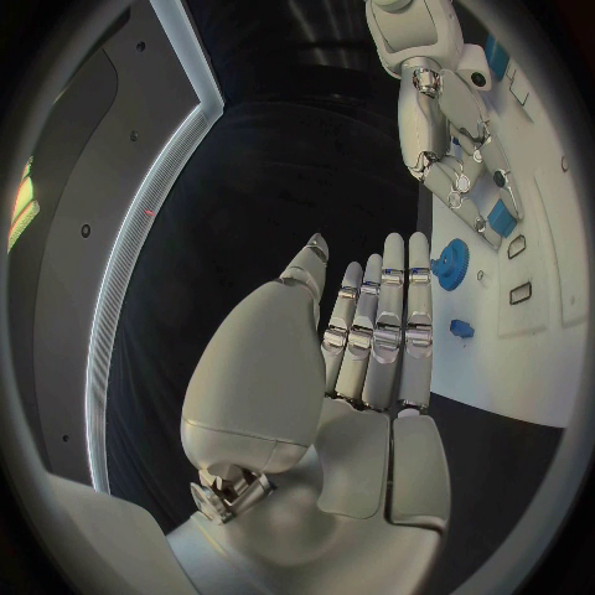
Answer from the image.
Estimate the distance between the camera and the spot at pixel x=228, y=195. Use centimeters. Leave out the unit.
67.3

Based on this photo, what's the distance between the spot at pixel x=228, y=195 and the spot at pixel x=319, y=150? Use centimeters. Leave out the unit.
44.2

In this picture, how far from the camera is the spot at pixel x=319, y=150? Use centimeters. Leave out the unit.
66.1

Find the depth of the spot at pixel x=169, y=317. Use centimeters. Leave out the unit.
59.1

